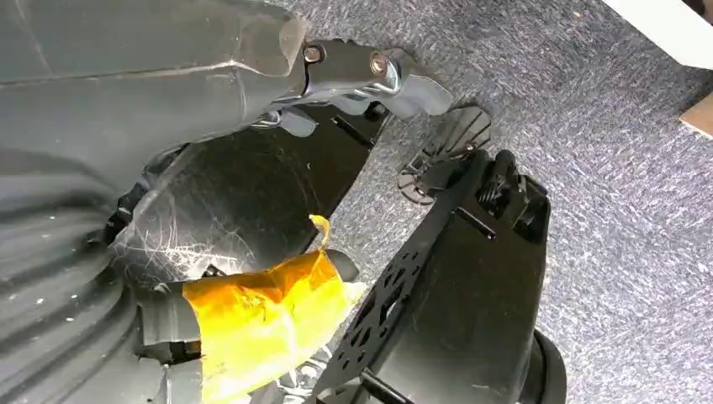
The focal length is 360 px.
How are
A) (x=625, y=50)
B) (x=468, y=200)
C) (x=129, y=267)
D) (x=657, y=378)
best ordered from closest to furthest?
(x=129, y=267), (x=468, y=200), (x=625, y=50), (x=657, y=378)

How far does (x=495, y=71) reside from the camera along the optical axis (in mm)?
598

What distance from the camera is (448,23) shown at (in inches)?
23.18

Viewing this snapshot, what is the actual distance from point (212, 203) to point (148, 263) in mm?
46

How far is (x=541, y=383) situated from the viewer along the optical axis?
0.232 metres

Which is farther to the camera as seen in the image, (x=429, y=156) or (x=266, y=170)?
(x=429, y=156)

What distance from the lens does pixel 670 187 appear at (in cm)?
59.5

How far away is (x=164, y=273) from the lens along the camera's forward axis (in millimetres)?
197

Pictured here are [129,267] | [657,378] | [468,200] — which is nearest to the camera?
[129,267]

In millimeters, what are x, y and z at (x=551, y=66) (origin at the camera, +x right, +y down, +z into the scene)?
(304, -218, 571)

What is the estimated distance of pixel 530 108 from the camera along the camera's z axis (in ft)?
1.987

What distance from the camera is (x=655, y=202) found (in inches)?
24.05

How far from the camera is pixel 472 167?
0.319 metres

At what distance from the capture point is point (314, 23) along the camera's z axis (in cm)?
64.3

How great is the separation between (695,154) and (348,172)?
0.626 metres

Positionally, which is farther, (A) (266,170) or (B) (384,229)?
(B) (384,229)

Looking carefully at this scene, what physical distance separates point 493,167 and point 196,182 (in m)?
0.240

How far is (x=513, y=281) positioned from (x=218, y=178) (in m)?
0.210

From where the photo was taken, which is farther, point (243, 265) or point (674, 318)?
point (674, 318)

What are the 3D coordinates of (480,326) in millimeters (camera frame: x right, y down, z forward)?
(76, 79, 231)

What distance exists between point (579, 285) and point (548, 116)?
353 millimetres

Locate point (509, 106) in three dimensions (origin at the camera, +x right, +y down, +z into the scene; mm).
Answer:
(251, -166, 613)

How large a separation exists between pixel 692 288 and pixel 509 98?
49.5 centimetres
